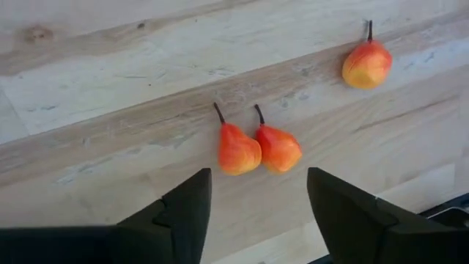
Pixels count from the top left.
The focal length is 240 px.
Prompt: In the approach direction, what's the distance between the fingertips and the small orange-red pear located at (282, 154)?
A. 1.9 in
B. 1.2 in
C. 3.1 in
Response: A

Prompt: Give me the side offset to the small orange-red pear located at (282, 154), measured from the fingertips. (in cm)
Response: Right 2.0 cm.

